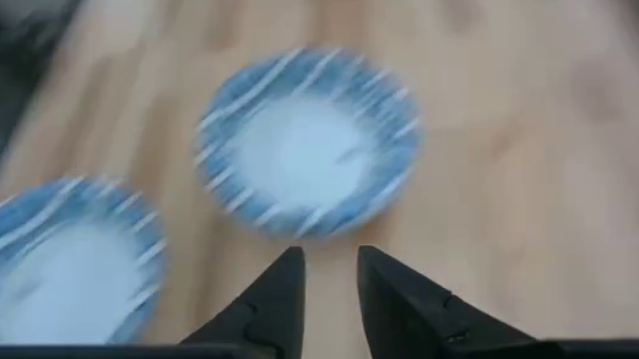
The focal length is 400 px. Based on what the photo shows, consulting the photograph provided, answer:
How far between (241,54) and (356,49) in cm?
13.7

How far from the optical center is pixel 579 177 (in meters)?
0.38

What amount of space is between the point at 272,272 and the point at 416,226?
0.934 feet

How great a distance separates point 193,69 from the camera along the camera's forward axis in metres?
0.46

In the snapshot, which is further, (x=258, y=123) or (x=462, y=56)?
(x=462, y=56)

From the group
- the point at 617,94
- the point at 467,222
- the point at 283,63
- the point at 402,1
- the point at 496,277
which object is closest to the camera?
the point at 496,277

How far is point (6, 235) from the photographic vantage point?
320 mm

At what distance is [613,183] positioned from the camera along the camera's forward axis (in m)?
0.37

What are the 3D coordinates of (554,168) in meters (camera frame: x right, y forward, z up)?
(0.217, 0.381, 0.010)

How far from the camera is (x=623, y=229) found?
34.8 centimetres

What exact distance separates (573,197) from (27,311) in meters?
0.48

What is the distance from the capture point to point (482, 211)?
0.36m

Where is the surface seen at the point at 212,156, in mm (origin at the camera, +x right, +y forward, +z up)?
(-89, 327, 19)

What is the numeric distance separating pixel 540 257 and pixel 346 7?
366mm

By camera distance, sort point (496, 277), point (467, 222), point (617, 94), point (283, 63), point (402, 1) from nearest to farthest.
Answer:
point (496, 277), point (467, 222), point (283, 63), point (617, 94), point (402, 1)

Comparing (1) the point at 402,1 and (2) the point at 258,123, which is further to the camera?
(1) the point at 402,1

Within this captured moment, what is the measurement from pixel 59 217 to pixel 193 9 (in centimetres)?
32.6

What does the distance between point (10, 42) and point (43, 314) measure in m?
0.31

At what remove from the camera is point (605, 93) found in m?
0.43

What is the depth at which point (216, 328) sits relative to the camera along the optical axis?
61mm

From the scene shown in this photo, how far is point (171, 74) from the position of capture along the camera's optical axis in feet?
1.51

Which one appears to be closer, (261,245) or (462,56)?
(261,245)

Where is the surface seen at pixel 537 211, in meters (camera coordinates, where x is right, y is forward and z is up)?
(0.190, 0.358, -0.028)
